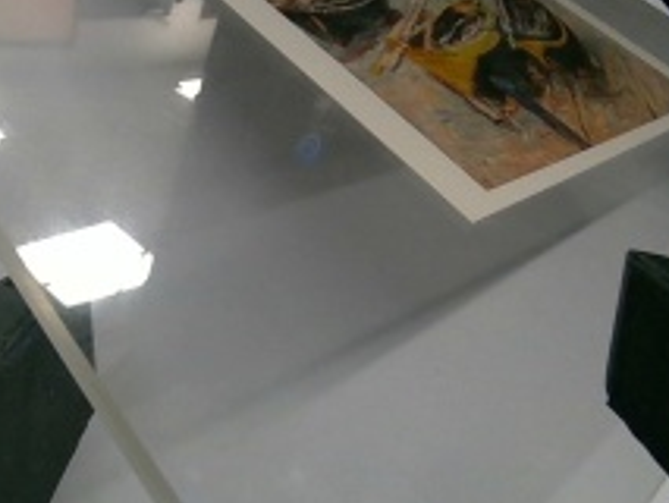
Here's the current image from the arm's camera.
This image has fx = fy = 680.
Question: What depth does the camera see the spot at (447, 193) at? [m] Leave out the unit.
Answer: 0.128

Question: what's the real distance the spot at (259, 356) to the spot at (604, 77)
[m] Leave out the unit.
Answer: 0.150

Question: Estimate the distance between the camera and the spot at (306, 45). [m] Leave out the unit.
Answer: 0.157

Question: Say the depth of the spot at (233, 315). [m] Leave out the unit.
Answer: 0.147

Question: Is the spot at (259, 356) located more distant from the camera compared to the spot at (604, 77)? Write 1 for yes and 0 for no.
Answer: 0

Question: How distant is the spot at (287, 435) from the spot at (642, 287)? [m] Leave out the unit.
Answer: 0.079

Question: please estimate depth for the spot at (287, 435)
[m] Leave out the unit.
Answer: 0.143

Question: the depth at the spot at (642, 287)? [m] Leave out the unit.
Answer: 0.093

